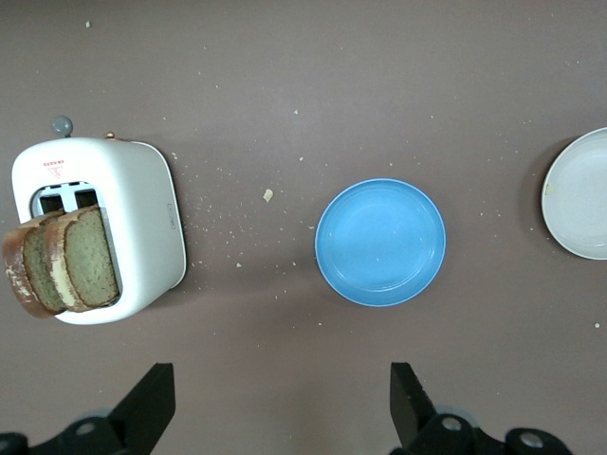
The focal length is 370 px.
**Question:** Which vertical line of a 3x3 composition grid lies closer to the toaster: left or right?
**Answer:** Left.

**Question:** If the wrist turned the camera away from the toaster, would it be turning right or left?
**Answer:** Right.

